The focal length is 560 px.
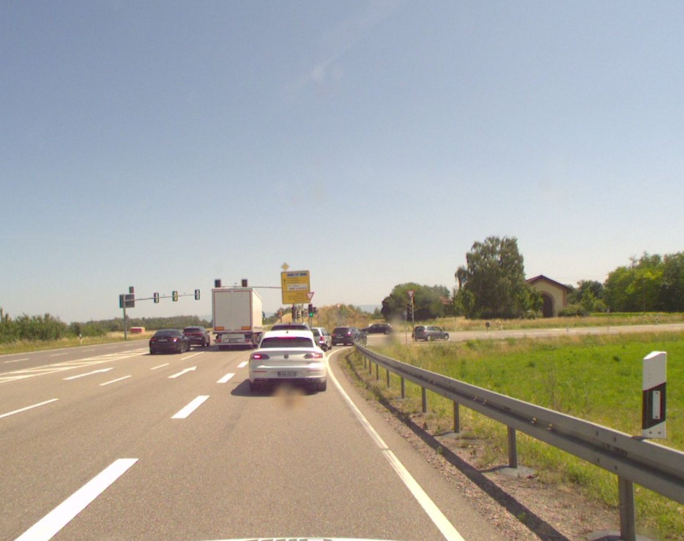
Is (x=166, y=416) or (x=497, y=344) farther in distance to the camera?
(x=497, y=344)

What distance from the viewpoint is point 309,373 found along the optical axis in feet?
40.2

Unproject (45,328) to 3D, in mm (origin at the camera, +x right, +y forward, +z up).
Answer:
(-26918, 47543, -4983)

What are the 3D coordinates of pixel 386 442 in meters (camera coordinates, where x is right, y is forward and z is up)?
(0.54, 7.23, -2.21)

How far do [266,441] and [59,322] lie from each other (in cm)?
5446

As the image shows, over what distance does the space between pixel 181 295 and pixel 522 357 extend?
45700 mm

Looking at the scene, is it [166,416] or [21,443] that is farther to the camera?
[166,416]

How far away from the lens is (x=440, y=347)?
139 feet

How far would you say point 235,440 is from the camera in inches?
282

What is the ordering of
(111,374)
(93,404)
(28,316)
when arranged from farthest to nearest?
(28,316)
(111,374)
(93,404)

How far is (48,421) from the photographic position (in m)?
8.65

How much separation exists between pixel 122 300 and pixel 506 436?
71.9m

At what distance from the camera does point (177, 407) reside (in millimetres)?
10275

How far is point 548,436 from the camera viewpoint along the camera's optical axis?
16.3ft

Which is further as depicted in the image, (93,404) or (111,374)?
(111,374)

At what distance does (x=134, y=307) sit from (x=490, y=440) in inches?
2812

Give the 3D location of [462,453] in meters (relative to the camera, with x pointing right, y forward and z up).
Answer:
(1.39, 6.69, -2.15)

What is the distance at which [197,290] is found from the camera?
241 ft

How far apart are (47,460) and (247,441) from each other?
2442 mm

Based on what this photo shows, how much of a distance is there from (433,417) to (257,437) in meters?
3.33

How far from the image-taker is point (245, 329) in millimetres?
34590

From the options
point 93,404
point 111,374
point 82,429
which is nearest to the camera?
point 82,429

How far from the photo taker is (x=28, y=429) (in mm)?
8044
